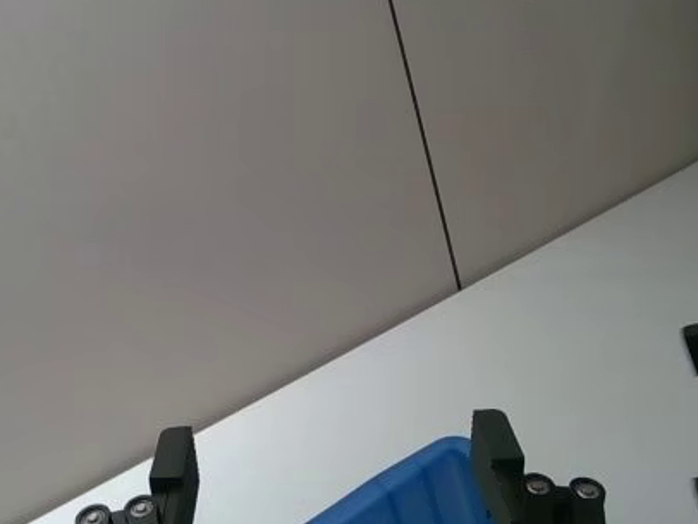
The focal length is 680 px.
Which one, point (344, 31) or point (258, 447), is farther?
point (344, 31)

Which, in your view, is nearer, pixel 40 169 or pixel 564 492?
pixel 564 492

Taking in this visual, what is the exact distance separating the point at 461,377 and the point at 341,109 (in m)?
0.238

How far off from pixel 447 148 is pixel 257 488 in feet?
1.130

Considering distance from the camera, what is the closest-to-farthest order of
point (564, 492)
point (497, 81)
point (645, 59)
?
point (564, 492), point (497, 81), point (645, 59)

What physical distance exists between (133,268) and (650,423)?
367 mm

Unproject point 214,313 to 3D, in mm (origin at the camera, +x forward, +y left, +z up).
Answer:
(543, 109, -41)

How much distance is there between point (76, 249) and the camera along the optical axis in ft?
1.557

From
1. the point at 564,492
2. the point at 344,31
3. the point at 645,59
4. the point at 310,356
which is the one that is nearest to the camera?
the point at 564,492

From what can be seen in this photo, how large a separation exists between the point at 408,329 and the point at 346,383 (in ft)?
0.288

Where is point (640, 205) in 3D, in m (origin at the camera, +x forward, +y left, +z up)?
(0.753, -0.314, 0.062)

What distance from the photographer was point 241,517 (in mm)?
451

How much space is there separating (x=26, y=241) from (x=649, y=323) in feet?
1.536

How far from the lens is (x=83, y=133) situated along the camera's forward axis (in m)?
0.460

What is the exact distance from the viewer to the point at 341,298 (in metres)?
0.607

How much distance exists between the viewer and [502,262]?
2.301 feet

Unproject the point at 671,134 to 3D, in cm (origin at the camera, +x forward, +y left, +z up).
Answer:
(79.9, -37.1, 14.8)

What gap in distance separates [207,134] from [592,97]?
1.398ft

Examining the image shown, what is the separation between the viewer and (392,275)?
24.90 inches

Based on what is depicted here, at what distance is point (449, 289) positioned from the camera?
67.1 centimetres

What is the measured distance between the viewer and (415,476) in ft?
1.141

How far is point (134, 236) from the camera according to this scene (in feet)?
1.625
